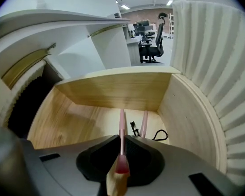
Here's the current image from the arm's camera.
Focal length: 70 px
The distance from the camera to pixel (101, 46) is 1.4 feet.
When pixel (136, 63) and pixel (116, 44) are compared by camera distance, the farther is pixel (136, 63).
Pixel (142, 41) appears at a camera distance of 4.6 feet.
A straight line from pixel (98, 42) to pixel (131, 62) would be 3.6 feet long.
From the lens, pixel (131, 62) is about 4.5 feet away.
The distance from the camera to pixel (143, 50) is 4.0 feet.
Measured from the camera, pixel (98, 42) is 1.3 feet away.
